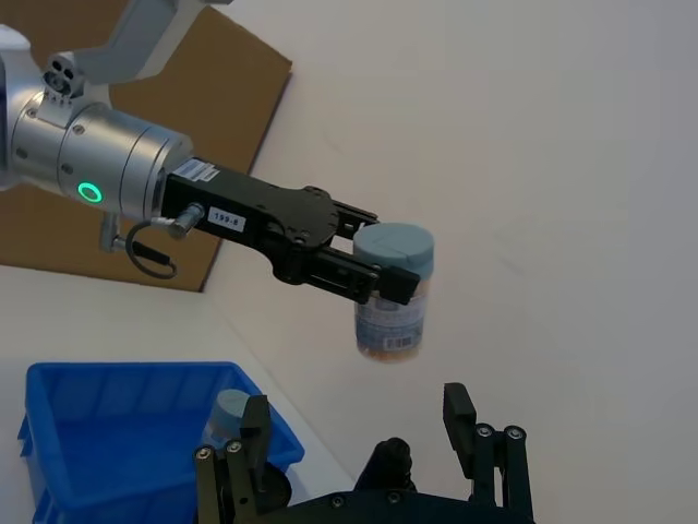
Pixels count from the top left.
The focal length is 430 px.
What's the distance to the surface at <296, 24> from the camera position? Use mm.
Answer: I'd say 886 millimeters.
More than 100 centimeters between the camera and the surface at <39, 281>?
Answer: No
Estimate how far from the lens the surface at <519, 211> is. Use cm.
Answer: 48.8 centimeters, roughly.
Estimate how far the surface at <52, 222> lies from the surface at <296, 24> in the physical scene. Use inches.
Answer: Around 23.6 inches.
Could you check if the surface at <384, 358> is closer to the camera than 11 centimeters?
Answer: No
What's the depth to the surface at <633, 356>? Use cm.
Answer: Somewhere near 38.8 centimeters.
